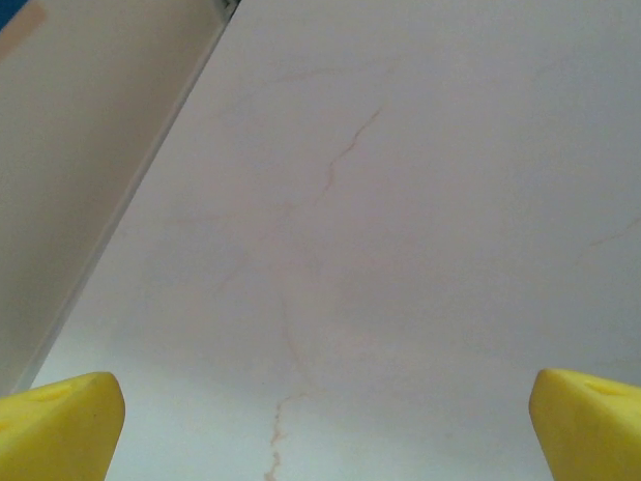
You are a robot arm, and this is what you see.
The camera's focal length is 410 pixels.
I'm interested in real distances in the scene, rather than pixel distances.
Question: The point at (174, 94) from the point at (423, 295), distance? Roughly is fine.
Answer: 15 in

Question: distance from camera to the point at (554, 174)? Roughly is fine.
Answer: 11 in

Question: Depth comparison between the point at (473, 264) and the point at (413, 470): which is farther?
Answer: the point at (473, 264)

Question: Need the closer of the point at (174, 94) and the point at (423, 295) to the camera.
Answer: the point at (423, 295)

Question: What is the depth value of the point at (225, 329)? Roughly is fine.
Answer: 11 in

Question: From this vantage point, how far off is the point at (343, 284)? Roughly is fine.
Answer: 11 in

